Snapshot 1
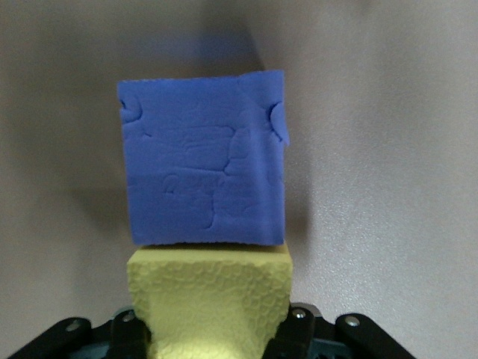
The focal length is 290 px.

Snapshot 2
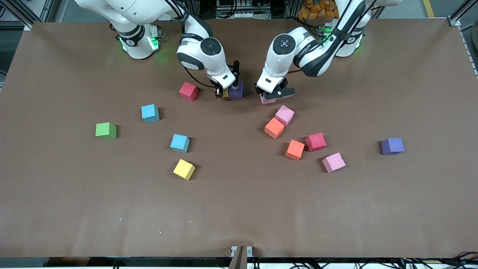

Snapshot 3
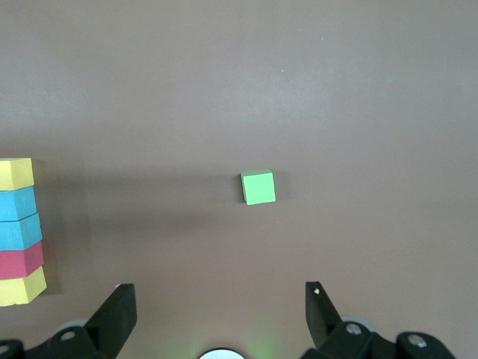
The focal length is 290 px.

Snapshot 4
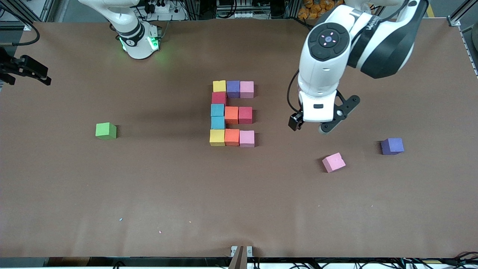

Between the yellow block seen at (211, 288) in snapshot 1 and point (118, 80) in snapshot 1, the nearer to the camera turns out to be the yellow block seen at (211, 288) in snapshot 1.
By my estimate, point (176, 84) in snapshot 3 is 0.59 m from the camera.
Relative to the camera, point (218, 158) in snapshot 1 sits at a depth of 0.10 m.
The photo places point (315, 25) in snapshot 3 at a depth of 0.58 m.
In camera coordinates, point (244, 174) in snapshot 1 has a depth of 0.10 m.
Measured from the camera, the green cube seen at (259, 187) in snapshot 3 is 0.58 m away.
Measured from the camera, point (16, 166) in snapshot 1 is 0.17 m away.
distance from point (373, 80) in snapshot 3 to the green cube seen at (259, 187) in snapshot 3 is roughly 0.33 m
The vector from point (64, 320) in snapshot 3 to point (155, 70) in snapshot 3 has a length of 0.62 m.
